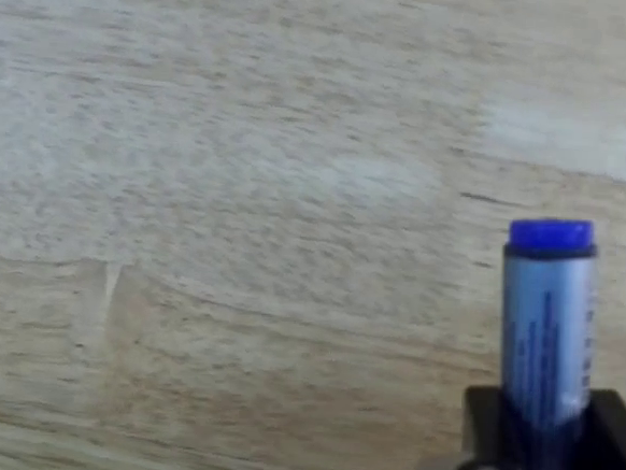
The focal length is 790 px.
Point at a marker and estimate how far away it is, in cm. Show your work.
Pixel: (548, 339)
Edges: (501, 379), (588, 384)
Size in pixels = √((588 - 501)² + (384 - 379)²) = 87 px
Physical size ≈ 1.8 cm
Distance = focal length × physical size / size in pixels = 790 × 1.8 / 87 = 16.3 cm
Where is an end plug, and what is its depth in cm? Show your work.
Pixel: (551, 237)
Edges: (509, 235), (594, 235)
Size in pixels = 594 - 509 = 85 px
Physical size ≈ 1.7 cm
Distance = focal length × physical size / size in pixels = 790 × 1.7 / 85 = 15.8 cm
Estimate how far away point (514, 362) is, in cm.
16.0
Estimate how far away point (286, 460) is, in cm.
23.9
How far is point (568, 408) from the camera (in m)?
0.158
